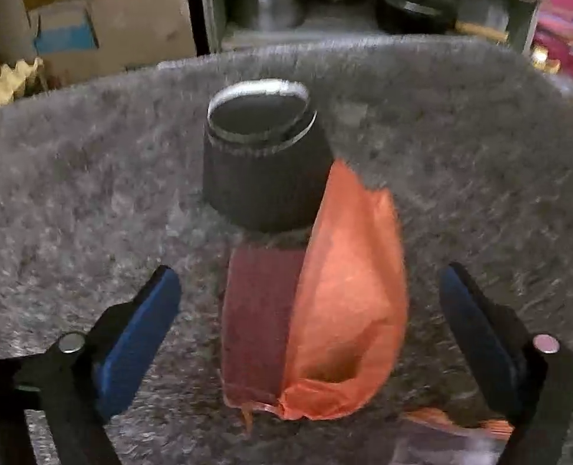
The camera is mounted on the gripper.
- the crinkled orange wrapper at (349, 316) distance to camera: 15.1 cm
- point (199, 88)-the shaggy grey felt mat at (13, 269) closer to camera: the shaggy grey felt mat at (13, 269)
- depth of the ribbed dark cup at (263, 163): 17.4 cm
- distant one of point (489, 57), point (382, 315): point (489, 57)
- point (39, 328) distance to camera: 17.3 cm
